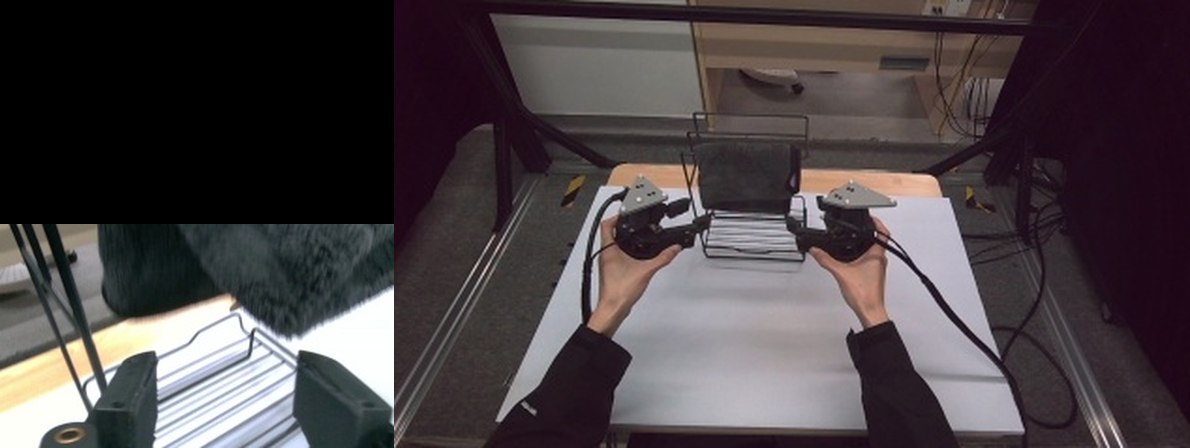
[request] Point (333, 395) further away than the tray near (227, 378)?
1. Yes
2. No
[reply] 2. No
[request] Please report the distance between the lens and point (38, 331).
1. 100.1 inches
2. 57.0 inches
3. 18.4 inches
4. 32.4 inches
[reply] 2. 57.0 inches
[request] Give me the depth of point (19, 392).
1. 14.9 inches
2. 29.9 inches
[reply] 1. 14.9 inches
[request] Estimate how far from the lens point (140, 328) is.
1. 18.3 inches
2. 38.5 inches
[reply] 1. 18.3 inches
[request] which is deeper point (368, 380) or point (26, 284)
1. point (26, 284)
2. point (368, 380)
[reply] 1. point (26, 284)
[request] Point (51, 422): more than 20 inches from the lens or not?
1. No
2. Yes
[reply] 1. No
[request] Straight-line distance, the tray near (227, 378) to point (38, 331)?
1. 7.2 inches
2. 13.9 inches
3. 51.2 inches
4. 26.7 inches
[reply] 3. 51.2 inches
